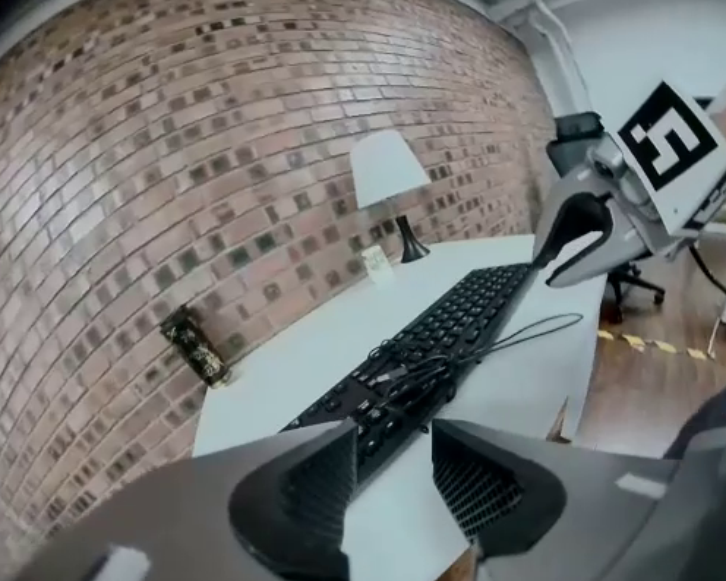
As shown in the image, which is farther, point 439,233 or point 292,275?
point 439,233

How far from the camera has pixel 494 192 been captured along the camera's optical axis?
1.040 m

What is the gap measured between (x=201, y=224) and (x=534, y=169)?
205.3 centimetres

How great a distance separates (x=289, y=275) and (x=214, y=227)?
0.235m

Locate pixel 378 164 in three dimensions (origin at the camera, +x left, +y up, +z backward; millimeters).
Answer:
(-33, 324, -536)

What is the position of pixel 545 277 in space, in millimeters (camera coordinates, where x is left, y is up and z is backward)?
(-271, 27, -268)

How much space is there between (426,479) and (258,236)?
625 millimetres

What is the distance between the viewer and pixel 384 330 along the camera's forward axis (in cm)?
35.5

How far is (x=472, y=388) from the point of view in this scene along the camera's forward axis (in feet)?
0.571

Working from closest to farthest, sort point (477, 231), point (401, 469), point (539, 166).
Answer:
point (401, 469) < point (477, 231) < point (539, 166)

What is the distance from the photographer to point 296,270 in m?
0.627

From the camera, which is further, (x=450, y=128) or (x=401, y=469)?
(x=450, y=128)

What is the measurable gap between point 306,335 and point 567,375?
47.2 centimetres

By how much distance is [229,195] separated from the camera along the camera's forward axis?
53.3 centimetres

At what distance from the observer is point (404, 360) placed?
0.224 m

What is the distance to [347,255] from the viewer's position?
694mm

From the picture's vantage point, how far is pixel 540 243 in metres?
0.177

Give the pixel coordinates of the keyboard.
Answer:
(439, 341)
